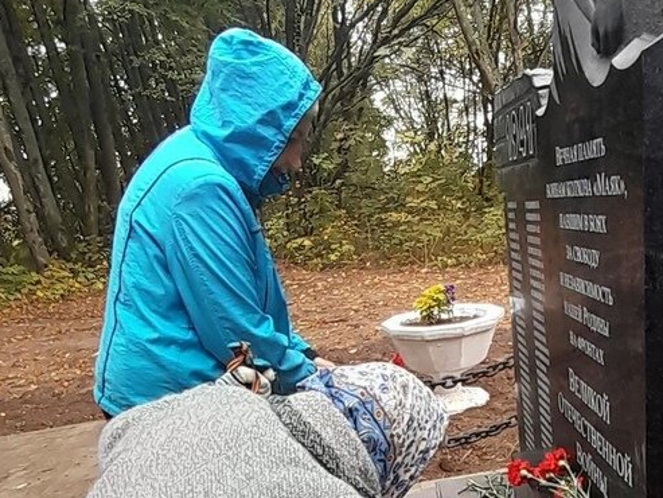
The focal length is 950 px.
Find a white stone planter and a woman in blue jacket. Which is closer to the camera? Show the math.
White stone planter: pixel (445, 339), depth ≈ 390.8 cm
Woman in blue jacket: pixel (207, 236), depth ≈ 200.9 cm
Comparison: 200.9 < 390.8
Answer: woman in blue jacket
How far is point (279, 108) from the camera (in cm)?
209.7
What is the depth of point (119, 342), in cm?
205.6
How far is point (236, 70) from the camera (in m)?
2.086
